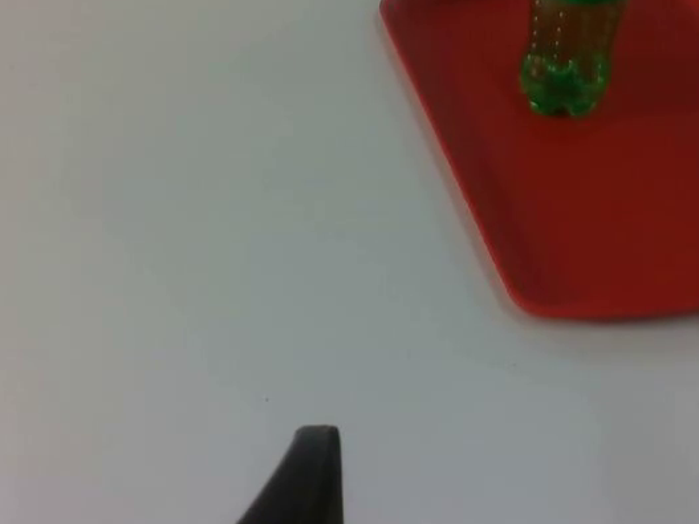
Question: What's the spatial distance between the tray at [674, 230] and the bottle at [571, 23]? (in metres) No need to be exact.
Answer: 0.15m.

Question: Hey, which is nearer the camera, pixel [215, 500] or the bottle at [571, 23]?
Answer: Pixel [215, 500].

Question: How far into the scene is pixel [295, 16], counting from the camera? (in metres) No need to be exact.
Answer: 0.68m.

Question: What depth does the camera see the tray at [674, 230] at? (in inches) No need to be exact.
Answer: 20in.

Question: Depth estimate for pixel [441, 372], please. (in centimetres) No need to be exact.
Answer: 45cm.

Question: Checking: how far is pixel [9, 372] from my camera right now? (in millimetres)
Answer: 467mm.

